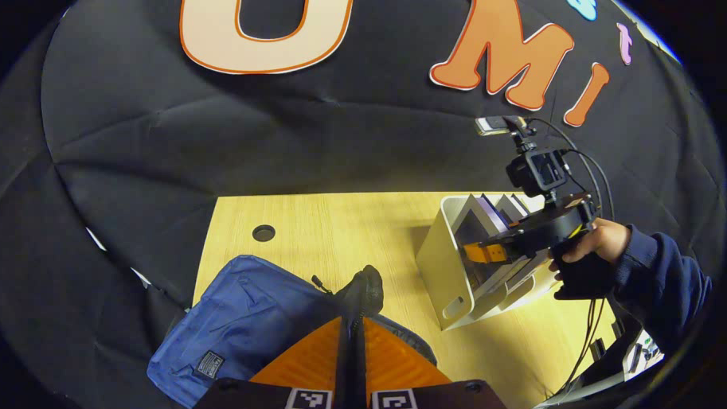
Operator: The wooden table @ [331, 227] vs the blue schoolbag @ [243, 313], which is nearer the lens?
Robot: the blue schoolbag
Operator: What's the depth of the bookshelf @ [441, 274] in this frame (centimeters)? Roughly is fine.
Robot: 49 centimeters
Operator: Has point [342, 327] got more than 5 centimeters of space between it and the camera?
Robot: yes
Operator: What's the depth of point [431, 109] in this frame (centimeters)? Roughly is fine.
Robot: 52 centimeters
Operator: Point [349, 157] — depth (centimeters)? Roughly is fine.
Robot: 62 centimeters
